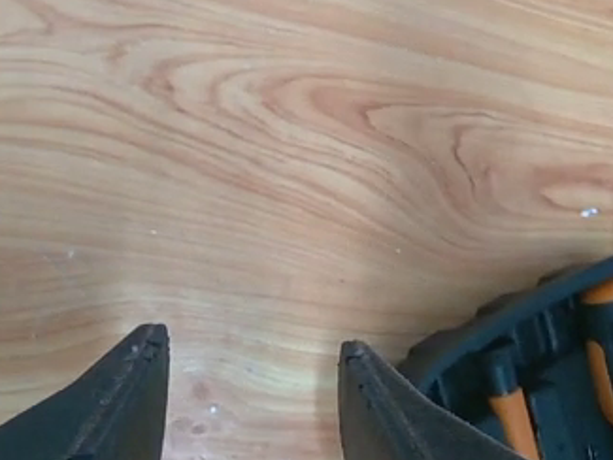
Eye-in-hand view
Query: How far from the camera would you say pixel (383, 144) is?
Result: ~0.260 meters
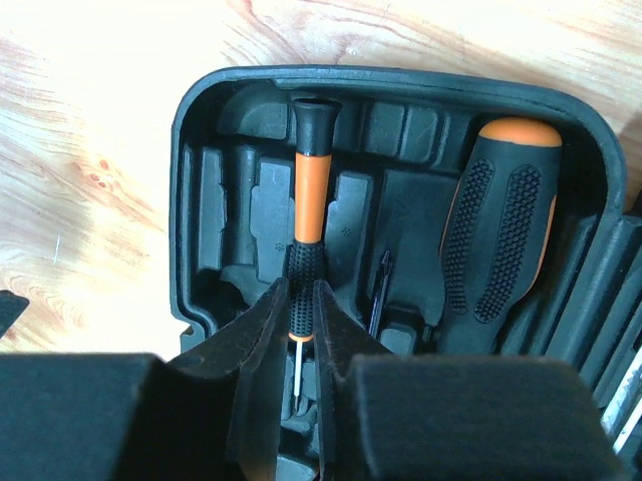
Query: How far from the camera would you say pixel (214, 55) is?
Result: ~0.157 meters
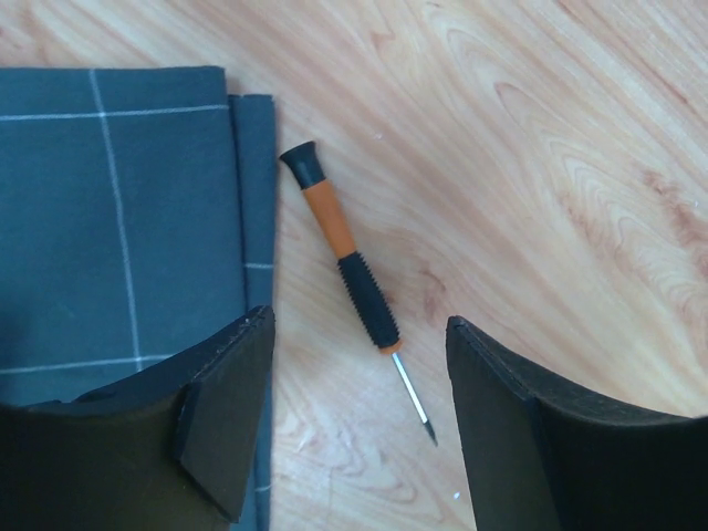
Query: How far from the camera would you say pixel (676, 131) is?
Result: ~0.205 meters
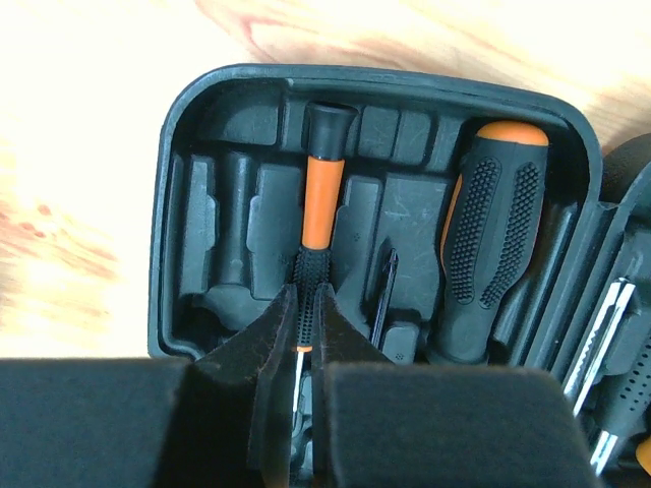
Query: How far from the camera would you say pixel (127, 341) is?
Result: ~0.159 meters
